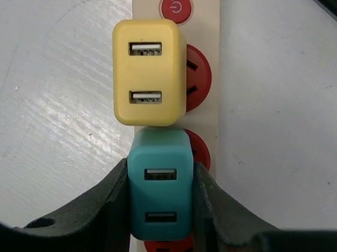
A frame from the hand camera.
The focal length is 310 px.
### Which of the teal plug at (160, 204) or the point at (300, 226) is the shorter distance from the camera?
the teal plug at (160, 204)

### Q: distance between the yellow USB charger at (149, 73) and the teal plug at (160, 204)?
54 millimetres

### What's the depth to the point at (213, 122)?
177 millimetres

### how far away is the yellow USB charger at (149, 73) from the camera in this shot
121 millimetres

